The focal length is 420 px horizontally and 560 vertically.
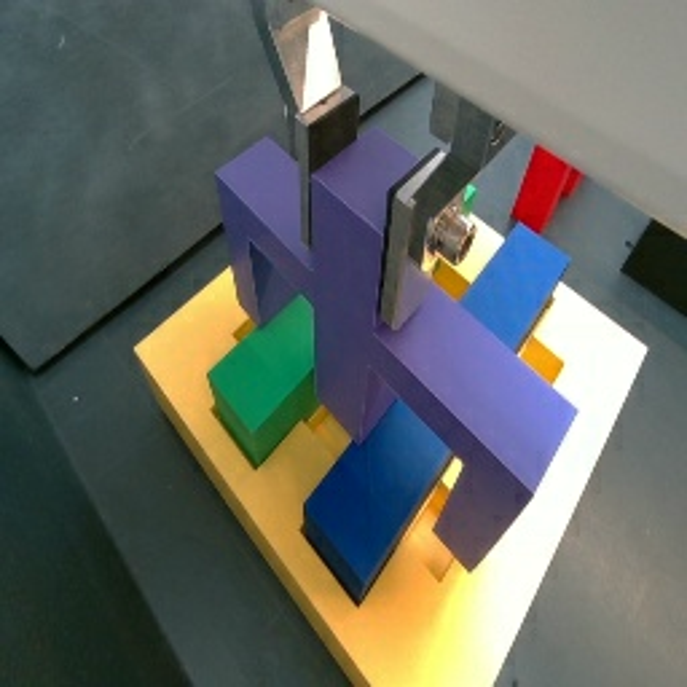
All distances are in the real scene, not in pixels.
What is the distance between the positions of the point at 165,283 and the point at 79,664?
23.6 centimetres

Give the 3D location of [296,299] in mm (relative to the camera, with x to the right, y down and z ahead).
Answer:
(-22, -20, 239)

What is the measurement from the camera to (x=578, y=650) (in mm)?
237

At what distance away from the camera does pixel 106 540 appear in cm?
24.4

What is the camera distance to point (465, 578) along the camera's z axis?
20.0 centimetres

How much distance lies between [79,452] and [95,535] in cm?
6.2

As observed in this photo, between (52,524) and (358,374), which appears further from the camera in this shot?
(52,524)

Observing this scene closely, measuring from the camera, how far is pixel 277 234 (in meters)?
0.17

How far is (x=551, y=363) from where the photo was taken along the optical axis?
10.54 inches

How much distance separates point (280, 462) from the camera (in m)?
0.23

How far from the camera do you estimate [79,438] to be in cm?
28.3

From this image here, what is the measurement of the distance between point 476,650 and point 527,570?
1.57 inches

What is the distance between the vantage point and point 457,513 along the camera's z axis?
0.16 meters

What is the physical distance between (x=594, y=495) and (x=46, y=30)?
44.8 centimetres

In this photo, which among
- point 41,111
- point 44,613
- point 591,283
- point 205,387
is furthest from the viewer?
point 591,283

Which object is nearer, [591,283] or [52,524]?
[52,524]

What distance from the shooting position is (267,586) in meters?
0.24

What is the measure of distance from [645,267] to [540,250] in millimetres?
166

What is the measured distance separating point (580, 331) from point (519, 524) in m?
0.12

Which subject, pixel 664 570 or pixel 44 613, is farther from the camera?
pixel 664 570

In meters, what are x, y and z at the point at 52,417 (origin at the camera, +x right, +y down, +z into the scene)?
(-0.197, 0.037, 0.289)

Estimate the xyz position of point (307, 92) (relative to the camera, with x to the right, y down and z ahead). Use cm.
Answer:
(-0.8, -5.7, 12.5)

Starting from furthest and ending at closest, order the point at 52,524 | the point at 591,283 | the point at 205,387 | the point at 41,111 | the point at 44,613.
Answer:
1. the point at 591,283
2. the point at 41,111
3. the point at 205,387
4. the point at 52,524
5. the point at 44,613
